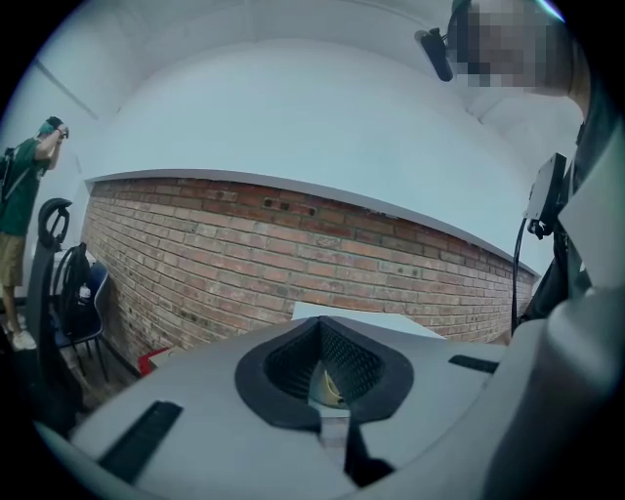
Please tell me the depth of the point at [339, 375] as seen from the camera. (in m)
0.079 m or so.

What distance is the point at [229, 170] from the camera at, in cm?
About 47.8 cm.

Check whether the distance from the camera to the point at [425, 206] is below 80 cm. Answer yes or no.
Yes

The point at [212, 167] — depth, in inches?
Its depth is about 18.7 in.

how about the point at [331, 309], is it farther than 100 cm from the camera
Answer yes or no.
No

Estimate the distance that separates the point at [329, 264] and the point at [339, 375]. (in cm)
~52.8 cm

